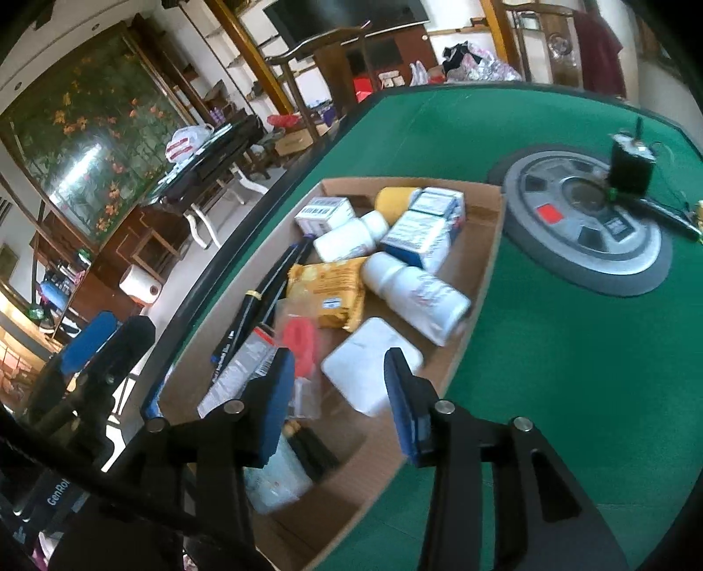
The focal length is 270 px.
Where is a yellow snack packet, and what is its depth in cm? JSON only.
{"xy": [329, 286], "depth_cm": 19.1}
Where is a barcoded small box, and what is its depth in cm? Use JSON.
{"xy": [325, 211], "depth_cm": 24.1}
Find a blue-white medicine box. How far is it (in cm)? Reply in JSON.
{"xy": [422, 233], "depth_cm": 18.1}
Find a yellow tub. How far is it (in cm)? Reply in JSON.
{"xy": [393, 196], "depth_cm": 21.5}
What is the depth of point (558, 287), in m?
0.152
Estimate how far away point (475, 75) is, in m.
1.130
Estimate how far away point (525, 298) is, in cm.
16.2
